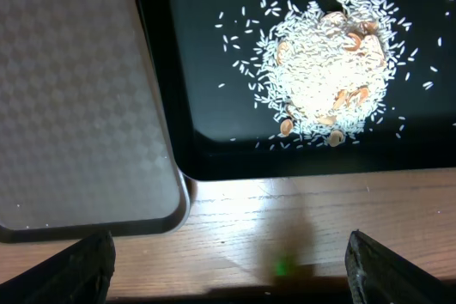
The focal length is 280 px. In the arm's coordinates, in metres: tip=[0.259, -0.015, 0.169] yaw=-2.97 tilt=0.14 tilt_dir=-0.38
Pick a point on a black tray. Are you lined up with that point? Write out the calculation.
Black tray: at (213, 115)
Going straight down, the gripper lands at: (251, 124)
Offset right in the picture ≈ -0.036 m
Offset up in the picture ≈ 0.007 m
Picture right, in the arm's axes = (cos(yaw), sin(yaw)) = (cos(-2.97), sin(-2.97)) = (-0.985, -0.171)
Picture up, in the arm's axes = (-sin(yaw), cos(yaw)) = (0.171, -0.985)
Move = offset right · picture right + offset up · picture up = -0.036 · (-0.985, -0.171) + 0.007 · (0.171, -0.985) = (0.037, -0.001) m
Target = tip + move = (0.259, -0.015) + (0.037, -0.001) = (0.296, -0.016) m
Length of the move = √(0.037² + (-0.001)²) = 0.037 m
Lined up (within 0.02 m)? 0.037 ≥ 0.02, so no
